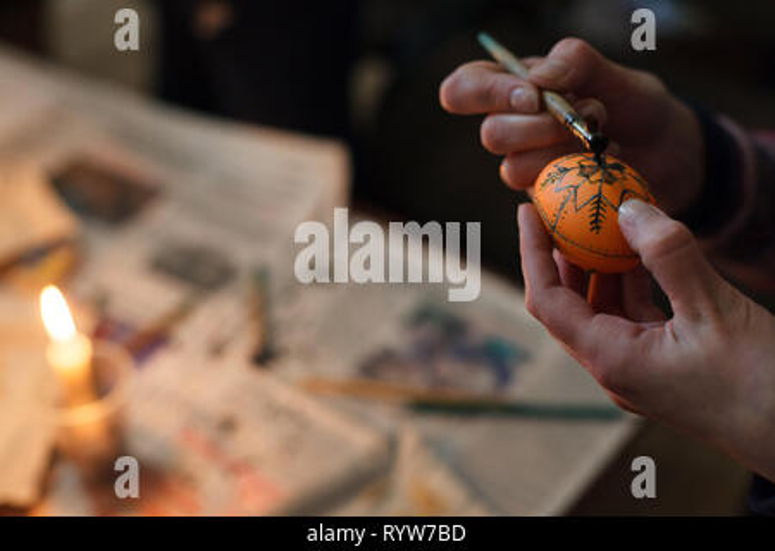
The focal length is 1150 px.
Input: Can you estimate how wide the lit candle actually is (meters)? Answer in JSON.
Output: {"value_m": 0.022}
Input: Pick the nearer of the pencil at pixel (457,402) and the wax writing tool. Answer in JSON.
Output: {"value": "wax writing tool"}
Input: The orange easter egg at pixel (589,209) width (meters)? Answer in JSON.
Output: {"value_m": 0.045}
